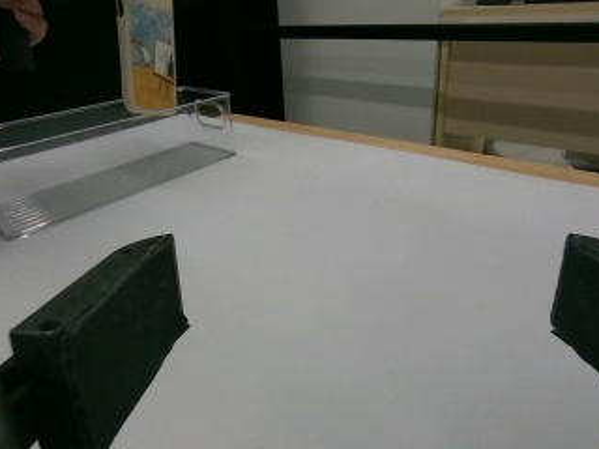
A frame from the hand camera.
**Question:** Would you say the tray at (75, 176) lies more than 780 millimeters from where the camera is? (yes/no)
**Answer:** No

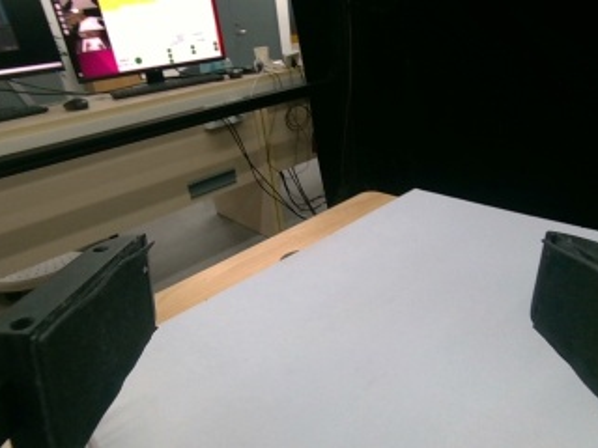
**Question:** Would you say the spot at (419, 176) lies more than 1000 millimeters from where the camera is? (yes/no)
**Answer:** Yes

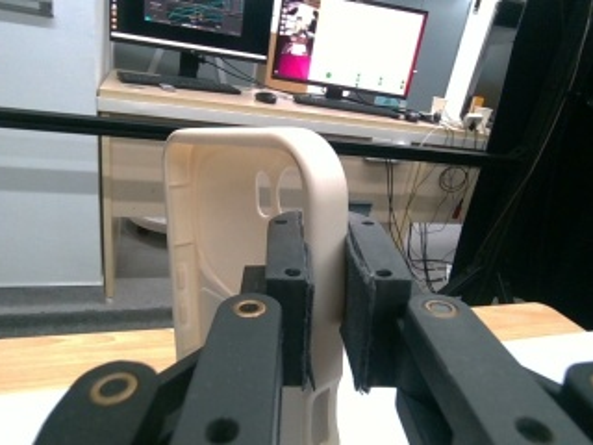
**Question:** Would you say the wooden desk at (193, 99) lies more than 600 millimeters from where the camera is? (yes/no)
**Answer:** Yes

